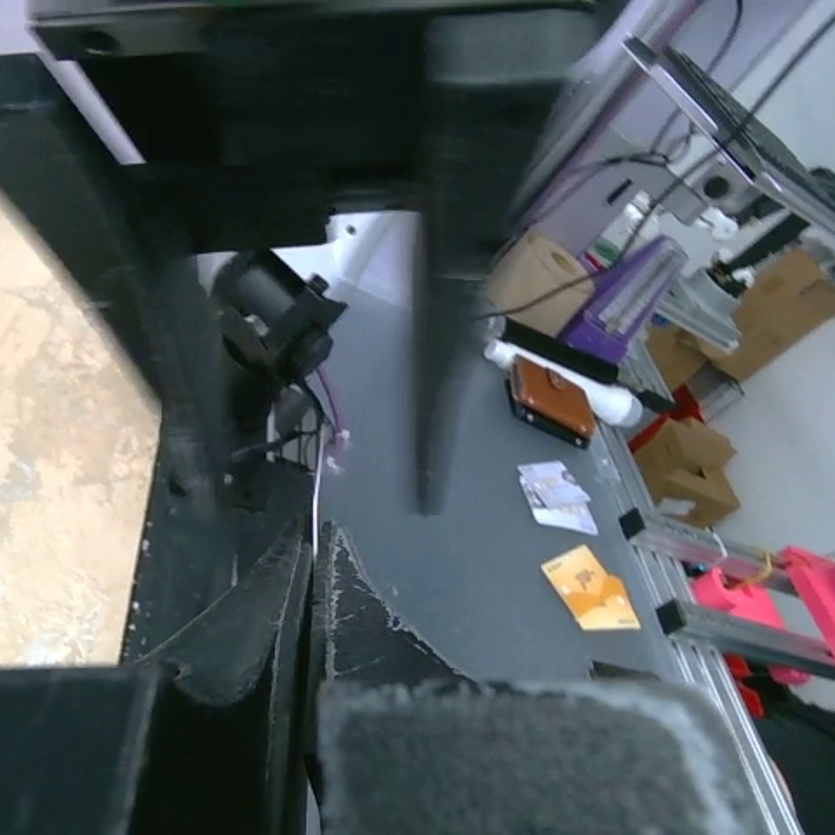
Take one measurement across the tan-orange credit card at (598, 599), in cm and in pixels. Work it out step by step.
Physical span ≈ 8.0 cm
Edges: (567, 554), (618, 629)
Apparent span = √((618 - 567)² + (629 - 554)²) = 91 px
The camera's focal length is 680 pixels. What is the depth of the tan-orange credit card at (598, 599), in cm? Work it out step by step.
Depth = focal length × physical span / apparent span = 680 × 8.0 / 91 = 59.8 cm
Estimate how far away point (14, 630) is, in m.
0.36
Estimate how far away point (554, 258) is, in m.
0.88
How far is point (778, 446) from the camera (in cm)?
252.4
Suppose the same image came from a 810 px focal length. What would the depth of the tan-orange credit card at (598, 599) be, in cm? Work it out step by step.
Depth = focal length × physical span / apparent span = 810 × 8.0 / 91 = 71.2 cm
